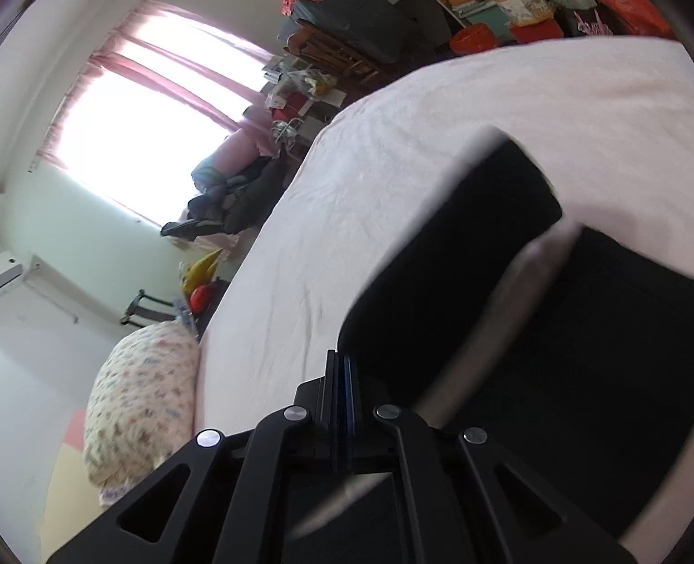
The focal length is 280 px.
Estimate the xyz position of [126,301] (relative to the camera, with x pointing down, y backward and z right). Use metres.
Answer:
(0.171, -1.956, -1.993)

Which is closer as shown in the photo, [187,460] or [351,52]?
[187,460]

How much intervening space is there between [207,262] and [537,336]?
6.544 feet

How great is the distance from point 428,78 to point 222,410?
35.85 inches

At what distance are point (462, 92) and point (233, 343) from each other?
80.9 centimetres

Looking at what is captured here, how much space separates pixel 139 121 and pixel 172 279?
1394 millimetres

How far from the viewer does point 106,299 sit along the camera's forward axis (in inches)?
73.46

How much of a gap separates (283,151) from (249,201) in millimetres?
377

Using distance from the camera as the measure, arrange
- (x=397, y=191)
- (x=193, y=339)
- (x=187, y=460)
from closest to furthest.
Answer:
(x=187, y=460)
(x=397, y=191)
(x=193, y=339)

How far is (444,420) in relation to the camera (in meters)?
0.190

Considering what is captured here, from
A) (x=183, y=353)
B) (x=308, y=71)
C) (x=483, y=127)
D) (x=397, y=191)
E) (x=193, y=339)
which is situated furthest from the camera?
(x=308, y=71)

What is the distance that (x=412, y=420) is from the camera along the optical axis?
0.075 m

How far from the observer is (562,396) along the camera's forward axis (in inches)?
5.01

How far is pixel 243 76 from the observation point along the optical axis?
173.6 centimetres

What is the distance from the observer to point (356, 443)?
71 mm

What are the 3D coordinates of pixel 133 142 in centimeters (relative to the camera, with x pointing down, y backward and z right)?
(-111.6, -153.2, -167.4)

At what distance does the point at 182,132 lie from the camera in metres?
1.662

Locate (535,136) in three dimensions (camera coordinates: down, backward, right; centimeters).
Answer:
(-15.6, -22.0, 20.1)

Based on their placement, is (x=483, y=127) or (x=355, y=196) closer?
(x=483, y=127)

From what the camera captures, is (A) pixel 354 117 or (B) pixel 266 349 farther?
(A) pixel 354 117

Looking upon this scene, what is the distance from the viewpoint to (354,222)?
1.515 feet

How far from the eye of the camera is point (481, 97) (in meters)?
0.314

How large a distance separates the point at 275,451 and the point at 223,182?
1.570 metres
